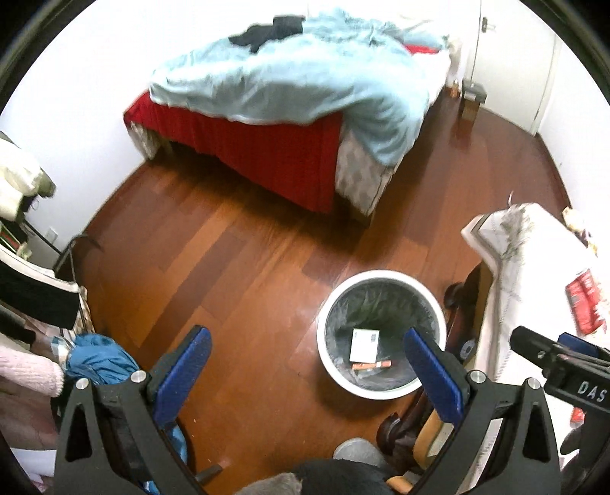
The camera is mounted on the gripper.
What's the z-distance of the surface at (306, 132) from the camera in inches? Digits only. 21.9
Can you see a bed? Yes
